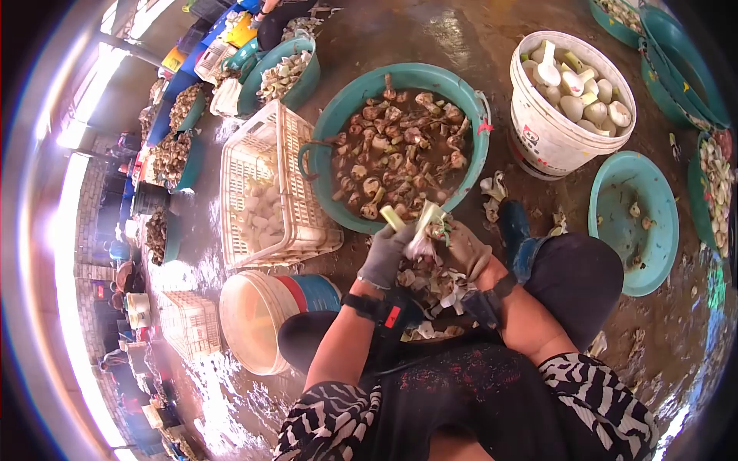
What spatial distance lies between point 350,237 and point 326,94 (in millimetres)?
699

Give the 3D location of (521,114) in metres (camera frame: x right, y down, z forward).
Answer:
(0.301, -0.273, 0.414)

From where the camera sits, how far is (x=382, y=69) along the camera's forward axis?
24.16 inches

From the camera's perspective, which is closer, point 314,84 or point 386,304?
point 386,304

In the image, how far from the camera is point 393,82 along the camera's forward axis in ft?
2.128

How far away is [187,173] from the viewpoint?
1.469 meters

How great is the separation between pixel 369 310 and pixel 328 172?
0.497 m

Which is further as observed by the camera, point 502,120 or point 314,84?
point 314,84

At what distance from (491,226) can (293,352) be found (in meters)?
0.606

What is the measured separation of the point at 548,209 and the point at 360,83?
70.2 centimetres

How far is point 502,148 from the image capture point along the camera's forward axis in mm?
634

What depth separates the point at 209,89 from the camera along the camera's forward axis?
1.482 meters

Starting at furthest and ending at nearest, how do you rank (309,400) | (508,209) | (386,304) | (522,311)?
1. (508,209)
2. (386,304)
3. (522,311)
4. (309,400)

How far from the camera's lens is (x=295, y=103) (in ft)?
3.033

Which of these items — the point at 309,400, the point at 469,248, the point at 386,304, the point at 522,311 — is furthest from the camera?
the point at 386,304

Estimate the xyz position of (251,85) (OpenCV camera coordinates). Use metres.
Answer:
(-0.720, -0.812, 0.928)

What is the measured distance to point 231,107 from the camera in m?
0.947

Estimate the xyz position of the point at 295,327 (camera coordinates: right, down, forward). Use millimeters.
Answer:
(-183, 183, 432)

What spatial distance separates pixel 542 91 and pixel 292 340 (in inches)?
28.74

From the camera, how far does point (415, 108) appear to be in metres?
0.653

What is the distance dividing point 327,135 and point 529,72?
629 millimetres

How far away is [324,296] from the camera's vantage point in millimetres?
705

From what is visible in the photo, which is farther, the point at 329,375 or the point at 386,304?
the point at 386,304
